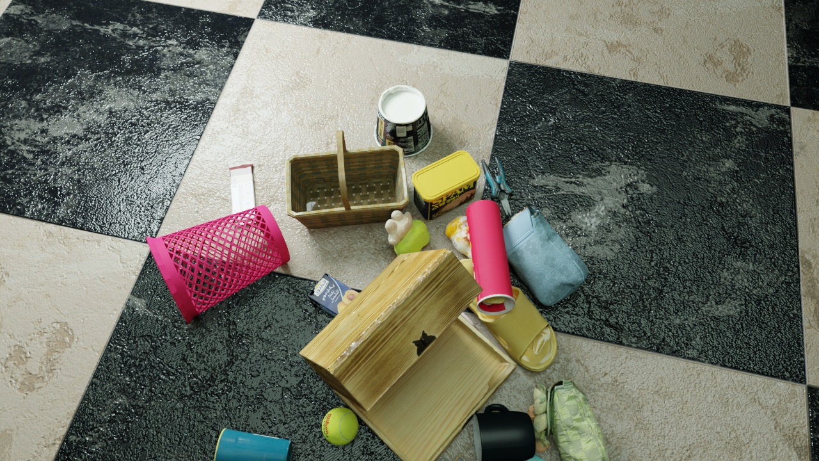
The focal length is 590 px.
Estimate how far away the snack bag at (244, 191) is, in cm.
129.9
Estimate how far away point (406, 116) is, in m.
1.263
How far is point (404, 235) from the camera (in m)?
1.182
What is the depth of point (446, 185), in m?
1.206
